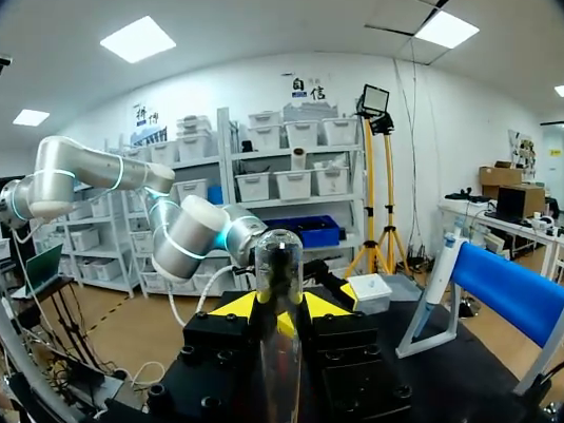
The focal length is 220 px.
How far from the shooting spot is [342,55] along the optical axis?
6.950 ft

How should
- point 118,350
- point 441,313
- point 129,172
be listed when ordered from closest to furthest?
point 441,313 → point 129,172 → point 118,350

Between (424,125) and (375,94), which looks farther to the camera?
(424,125)

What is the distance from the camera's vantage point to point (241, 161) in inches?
88.03

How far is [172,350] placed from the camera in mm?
1280

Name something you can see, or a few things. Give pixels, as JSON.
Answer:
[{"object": "tube", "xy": [279, 357]}]

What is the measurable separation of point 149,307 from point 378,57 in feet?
12.837

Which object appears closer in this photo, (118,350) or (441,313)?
(441,313)

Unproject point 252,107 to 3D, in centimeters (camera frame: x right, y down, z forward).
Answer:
(-32.3, -114.8, 224.5)

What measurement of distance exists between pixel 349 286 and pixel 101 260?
325.9 centimetres

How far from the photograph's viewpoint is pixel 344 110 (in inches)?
87.49

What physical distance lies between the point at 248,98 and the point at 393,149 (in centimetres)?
174.1

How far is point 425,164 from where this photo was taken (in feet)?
7.508

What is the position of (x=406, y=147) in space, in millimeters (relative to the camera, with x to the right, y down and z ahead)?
(1463, -762, 2252)

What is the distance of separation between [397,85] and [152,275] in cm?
354.4

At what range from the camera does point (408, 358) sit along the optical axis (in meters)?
0.343

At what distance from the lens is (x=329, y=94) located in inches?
86.64

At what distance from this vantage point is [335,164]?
5.424 feet
